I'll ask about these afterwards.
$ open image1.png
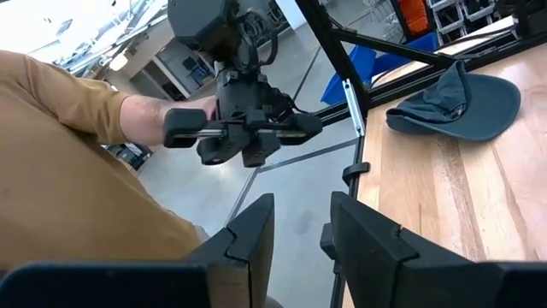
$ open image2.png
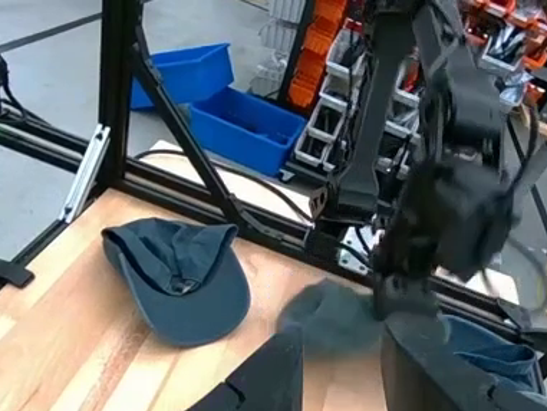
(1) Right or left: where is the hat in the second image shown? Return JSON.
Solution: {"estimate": "left"}
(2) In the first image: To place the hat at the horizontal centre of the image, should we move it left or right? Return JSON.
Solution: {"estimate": "left"}
